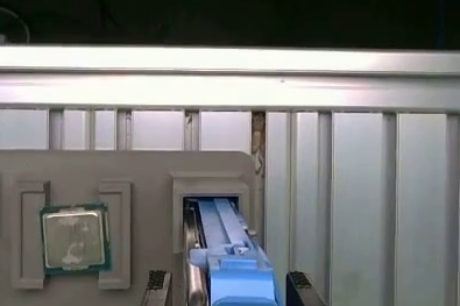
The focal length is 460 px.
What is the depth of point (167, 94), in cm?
27.5
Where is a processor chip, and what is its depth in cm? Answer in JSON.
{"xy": [73, 229], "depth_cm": 25.1}
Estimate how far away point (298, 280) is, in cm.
13.9
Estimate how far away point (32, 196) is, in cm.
25.4
